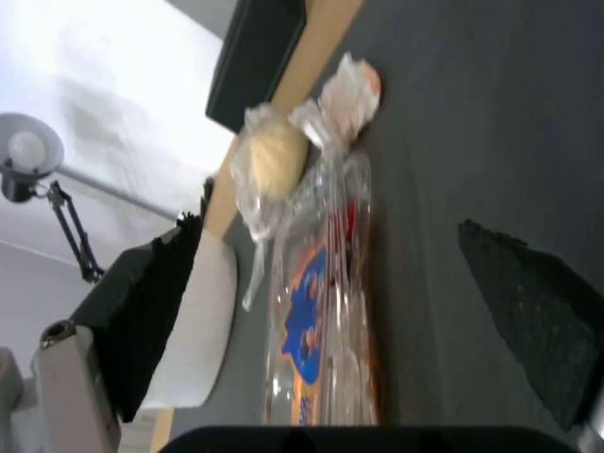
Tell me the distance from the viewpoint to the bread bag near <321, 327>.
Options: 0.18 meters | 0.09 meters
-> 0.18 meters
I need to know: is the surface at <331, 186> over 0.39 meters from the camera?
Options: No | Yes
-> No
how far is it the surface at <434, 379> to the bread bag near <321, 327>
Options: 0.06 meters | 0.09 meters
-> 0.06 meters
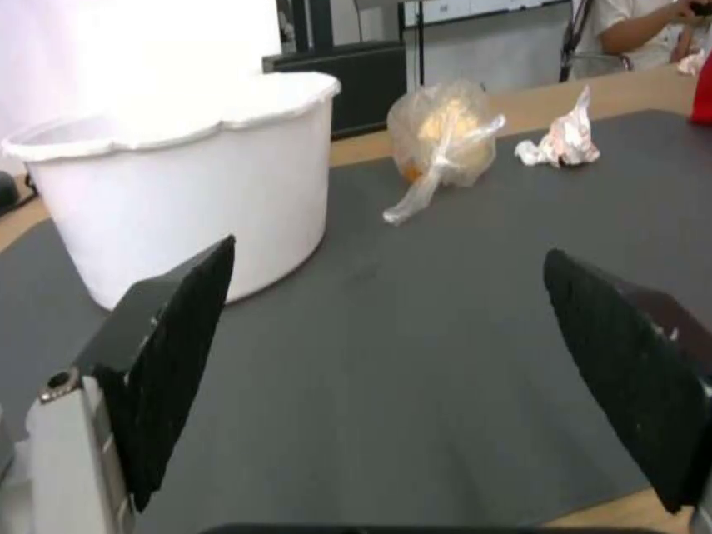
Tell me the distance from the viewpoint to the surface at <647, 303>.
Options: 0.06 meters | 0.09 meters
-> 0.09 meters
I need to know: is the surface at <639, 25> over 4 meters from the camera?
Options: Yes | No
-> No
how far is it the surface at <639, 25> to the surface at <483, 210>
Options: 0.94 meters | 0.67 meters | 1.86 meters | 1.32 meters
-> 1.86 meters
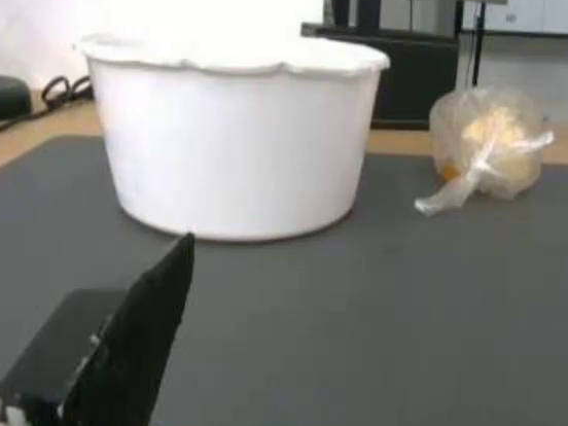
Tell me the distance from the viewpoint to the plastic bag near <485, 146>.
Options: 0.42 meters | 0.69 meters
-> 0.42 meters
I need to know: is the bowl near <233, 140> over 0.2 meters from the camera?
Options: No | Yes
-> Yes
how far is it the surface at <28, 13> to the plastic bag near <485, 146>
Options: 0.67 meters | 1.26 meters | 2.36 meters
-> 0.67 meters
